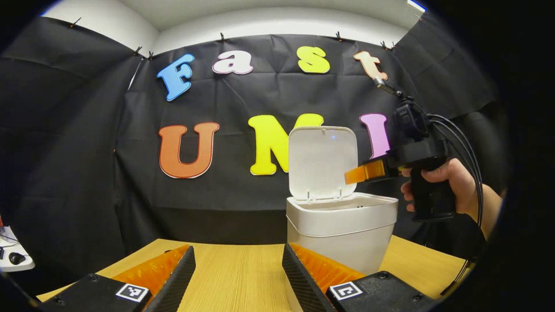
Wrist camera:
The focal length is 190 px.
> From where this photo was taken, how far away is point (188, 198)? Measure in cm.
67.7 cm.
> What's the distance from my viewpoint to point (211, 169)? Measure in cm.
72.2 cm.
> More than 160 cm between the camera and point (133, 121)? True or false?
False.
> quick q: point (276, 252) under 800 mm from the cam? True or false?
True.
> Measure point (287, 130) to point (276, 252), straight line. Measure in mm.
563 mm.
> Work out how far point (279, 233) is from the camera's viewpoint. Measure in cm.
70.0 cm.
